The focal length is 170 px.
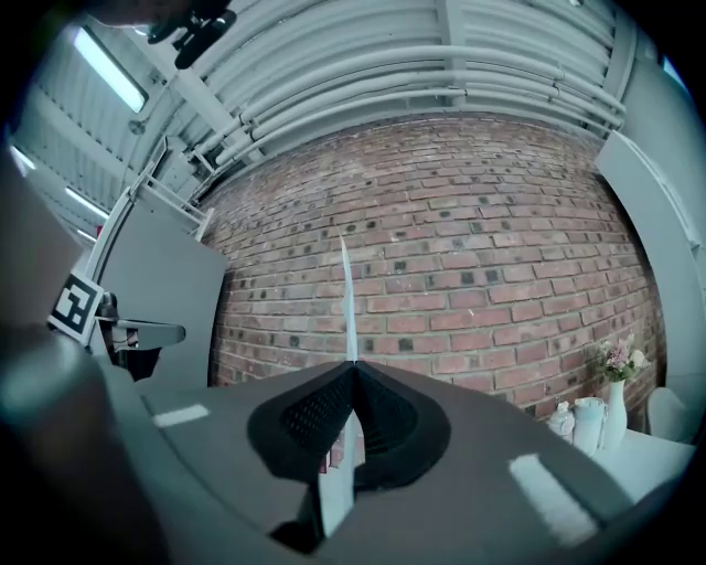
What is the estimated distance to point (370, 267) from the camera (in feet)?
1.752

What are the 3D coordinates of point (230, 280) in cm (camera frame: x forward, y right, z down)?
(74.7, -65.4, 1.1)

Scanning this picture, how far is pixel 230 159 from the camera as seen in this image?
3.429ft

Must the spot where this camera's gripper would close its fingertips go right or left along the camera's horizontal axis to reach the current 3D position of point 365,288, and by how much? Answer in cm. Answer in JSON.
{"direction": "right", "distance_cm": 3.9}

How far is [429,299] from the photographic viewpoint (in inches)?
17.51

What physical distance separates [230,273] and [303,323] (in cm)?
58.0

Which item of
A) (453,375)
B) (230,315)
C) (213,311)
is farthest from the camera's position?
(230,315)

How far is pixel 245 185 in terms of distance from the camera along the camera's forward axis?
1112 millimetres

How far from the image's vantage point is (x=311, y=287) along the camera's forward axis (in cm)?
57.6

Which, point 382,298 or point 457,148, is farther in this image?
point 457,148

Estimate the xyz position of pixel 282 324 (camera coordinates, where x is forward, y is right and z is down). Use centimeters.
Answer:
(56.0, -26.1, 16.7)

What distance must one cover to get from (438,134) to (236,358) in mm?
1477

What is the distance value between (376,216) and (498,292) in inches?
18.60

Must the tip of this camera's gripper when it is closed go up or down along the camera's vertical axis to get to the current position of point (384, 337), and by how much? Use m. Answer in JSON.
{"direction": "down", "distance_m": 0.112}

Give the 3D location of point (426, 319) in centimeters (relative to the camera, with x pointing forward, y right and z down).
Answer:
(43.0, 19.5, 11.2)

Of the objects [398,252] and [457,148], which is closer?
[398,252]

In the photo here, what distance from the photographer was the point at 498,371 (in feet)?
1.056

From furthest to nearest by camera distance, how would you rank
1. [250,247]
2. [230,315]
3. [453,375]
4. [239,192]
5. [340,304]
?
[239,192] > [250,247] > [230,315] > [340,304] > [453,375]

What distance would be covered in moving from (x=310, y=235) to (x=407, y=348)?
54.8 centimetres

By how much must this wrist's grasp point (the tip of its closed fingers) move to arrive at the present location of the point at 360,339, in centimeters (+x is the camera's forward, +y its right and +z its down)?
(36.1, 2.1, 12.4)

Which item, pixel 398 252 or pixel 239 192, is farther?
pixel 239 192

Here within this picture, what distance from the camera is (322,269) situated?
1.926 ft

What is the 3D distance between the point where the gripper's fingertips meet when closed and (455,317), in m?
0.413

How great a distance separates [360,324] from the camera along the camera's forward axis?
481mm

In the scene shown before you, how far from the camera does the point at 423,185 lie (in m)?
0.583

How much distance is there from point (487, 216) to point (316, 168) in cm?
88.8

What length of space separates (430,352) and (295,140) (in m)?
1.624
